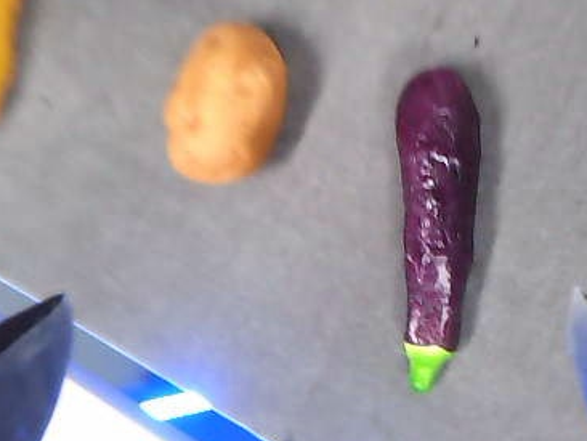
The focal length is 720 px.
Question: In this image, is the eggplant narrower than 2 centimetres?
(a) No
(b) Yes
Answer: a

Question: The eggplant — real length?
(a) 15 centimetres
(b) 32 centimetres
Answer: a

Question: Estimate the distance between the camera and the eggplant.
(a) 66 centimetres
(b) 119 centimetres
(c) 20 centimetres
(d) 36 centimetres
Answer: d

